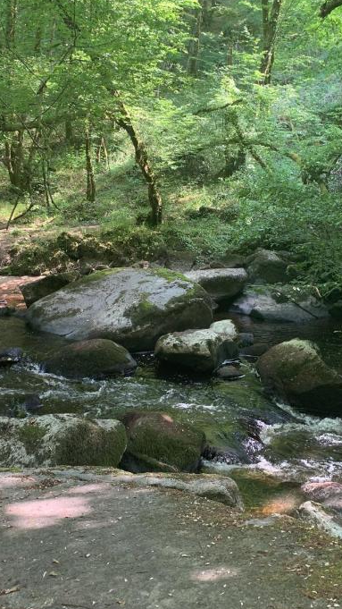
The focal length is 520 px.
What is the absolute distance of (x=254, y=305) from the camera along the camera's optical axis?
40.3ft

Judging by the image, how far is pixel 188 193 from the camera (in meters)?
18.9

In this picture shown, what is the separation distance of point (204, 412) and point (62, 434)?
251 centimetres

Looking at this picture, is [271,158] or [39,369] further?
[271,158]

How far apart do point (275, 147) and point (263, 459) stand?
1101cm

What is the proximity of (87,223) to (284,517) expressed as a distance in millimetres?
15883

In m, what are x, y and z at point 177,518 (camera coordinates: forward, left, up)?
(3.44, -0.04, -1.43)

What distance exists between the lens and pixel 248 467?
5.83 metres

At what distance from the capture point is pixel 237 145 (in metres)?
16.7

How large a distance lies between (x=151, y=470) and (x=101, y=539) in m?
2.30

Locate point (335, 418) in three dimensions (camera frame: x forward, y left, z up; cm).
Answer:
(718, -226, -158)

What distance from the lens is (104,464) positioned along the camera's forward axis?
5276 mm

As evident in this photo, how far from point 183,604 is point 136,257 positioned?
1338 centimetres

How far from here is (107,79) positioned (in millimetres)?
9451

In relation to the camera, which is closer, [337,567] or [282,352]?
[337,567]

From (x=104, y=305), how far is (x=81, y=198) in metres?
11.3

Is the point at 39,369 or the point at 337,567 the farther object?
the point at 39,369

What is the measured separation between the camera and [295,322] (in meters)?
11.8

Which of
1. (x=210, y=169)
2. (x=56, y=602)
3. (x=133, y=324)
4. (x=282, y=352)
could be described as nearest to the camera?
(x=56, y=602)

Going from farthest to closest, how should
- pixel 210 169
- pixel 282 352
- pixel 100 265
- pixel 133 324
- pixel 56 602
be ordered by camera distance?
pixel 210 169 > pixel 100 265 > pixel 133 324 > pixel 282 352 > pixel 56 602

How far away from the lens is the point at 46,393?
25.2 ft

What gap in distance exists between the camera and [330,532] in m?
3.86

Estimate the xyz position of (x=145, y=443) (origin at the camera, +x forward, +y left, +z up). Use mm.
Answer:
(5624, 284, -1519)
